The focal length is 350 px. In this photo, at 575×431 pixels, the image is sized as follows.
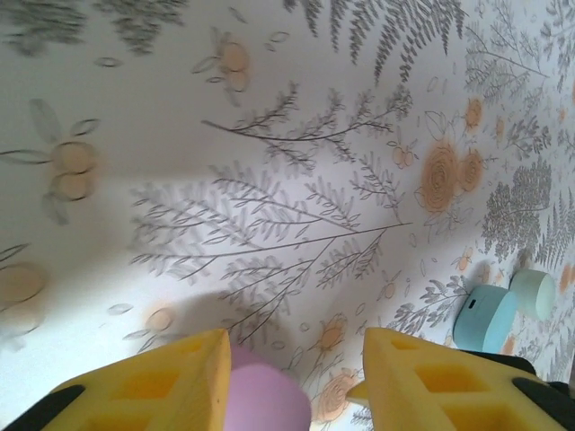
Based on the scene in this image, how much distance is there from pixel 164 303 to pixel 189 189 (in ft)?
0.131

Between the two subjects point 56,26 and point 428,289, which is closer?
point 56,26

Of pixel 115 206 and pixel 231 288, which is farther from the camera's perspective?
pixel 231 288

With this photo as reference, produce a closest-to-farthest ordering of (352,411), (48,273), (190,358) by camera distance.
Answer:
1. (190,358)
2. (48,273)
3. (352,411)

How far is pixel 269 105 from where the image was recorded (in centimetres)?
13.4

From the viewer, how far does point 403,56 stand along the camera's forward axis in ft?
0.590

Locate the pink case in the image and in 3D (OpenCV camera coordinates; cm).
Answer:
[265,399], at (-0.9, 6.5, 12.3)

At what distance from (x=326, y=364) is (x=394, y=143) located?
0.121 m

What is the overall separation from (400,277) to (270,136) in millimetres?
123

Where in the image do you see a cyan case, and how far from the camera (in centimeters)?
(485,316), 25.1 centimeters

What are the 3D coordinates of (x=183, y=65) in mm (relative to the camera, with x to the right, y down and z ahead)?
(-34, -49, 112)

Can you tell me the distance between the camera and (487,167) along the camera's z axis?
0.856ft

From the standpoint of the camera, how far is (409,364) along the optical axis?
0.069m

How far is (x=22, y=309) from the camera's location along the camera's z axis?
95 mm

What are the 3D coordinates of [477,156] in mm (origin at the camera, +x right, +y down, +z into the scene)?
(133, -42, 248)

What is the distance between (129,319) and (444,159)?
197 mm

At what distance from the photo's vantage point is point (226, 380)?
88 mm

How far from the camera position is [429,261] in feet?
0.748

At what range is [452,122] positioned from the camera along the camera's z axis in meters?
0.220
